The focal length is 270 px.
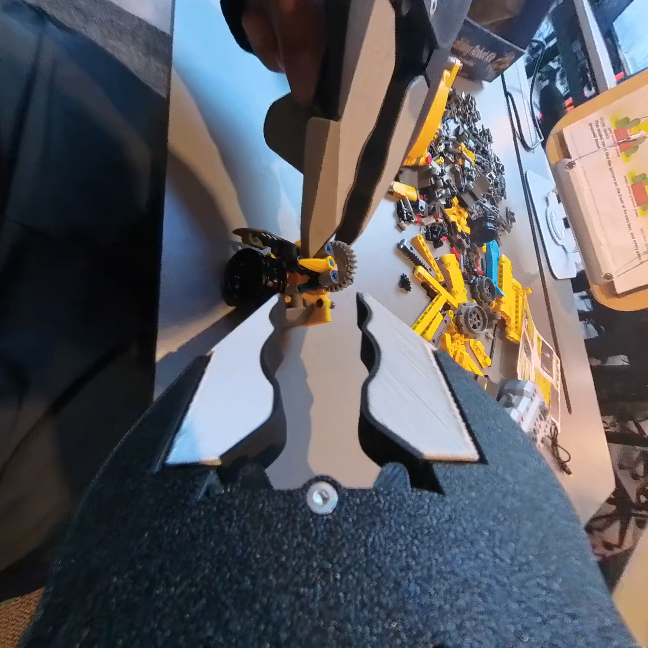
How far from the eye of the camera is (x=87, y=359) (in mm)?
200

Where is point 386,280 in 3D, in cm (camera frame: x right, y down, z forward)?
(5.8, -4.0, 25.1)

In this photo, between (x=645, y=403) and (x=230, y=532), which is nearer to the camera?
(x=230, y=532)

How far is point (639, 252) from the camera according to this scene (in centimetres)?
43.3

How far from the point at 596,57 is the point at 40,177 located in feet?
7.945

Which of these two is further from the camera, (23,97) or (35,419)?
(23,97)

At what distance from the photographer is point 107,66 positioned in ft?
0.813

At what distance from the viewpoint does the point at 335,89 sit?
0.331 ft

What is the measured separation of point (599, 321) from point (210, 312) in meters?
2.412

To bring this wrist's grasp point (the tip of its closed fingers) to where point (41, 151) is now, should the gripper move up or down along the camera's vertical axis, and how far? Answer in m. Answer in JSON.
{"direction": "up", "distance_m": 0.111}

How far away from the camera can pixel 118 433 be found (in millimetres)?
214

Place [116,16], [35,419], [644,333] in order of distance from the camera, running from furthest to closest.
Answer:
[644,333], [116,16], [35,419]

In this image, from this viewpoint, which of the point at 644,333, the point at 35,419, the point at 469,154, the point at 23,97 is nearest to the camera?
the point at 35,419

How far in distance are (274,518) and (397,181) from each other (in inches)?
12.06

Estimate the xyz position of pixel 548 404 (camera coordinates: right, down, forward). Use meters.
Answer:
(0.334, 0.120, 0.404)

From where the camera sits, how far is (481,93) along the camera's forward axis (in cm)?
48.1

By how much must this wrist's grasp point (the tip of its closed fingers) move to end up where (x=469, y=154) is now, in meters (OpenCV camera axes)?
(0.200, -0.219, 0.222)

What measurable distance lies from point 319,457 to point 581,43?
2663mm

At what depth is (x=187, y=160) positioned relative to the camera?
16.7cm

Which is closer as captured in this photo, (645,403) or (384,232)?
(384,232)

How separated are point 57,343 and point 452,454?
24.8cm

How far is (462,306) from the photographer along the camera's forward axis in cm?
28.5

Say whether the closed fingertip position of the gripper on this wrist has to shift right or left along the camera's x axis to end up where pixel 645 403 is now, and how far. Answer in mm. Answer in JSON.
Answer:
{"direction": "right", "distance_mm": 1773}

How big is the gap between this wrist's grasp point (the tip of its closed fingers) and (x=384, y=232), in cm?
14.5

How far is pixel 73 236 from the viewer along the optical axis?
0.681 ft

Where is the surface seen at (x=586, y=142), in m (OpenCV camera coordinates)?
(0.407, -0.281, 0.422)

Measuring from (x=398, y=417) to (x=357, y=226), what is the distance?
0.119 meters
